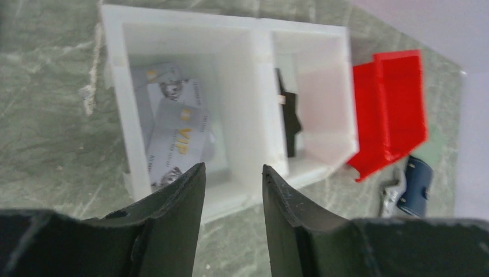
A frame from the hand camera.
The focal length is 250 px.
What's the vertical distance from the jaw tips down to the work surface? The tips are 12.6 cm up.
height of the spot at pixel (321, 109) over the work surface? Its height is 4.1 cm.
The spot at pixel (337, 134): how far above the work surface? Its height is 6.0 cm.
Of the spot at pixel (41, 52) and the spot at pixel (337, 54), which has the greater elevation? It's the spot at pixel (337, 54).
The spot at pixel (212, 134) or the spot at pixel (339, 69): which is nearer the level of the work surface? It's the spot at pixel (212, 134).
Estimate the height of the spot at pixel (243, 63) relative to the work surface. It's 6.1 cm up.
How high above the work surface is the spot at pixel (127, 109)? Its height is 7.8 cm.
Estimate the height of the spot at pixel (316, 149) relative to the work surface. Its height is 2.5 cm.
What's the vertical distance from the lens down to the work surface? The camera is at 25.6 cm.
